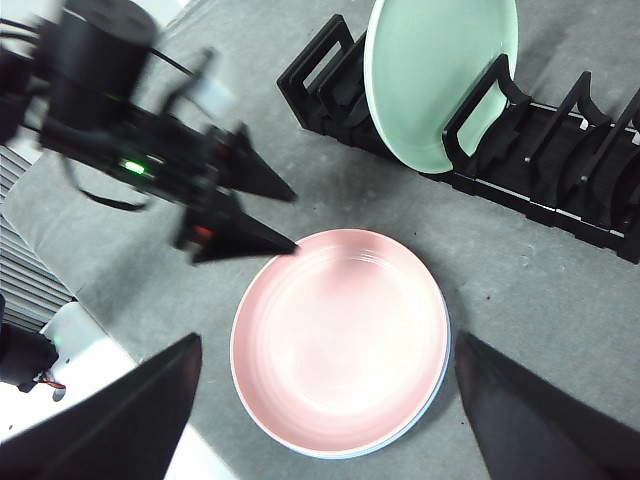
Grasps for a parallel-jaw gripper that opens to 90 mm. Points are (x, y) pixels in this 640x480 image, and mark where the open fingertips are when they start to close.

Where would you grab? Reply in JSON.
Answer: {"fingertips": [[112, 215], [123, 198]]}

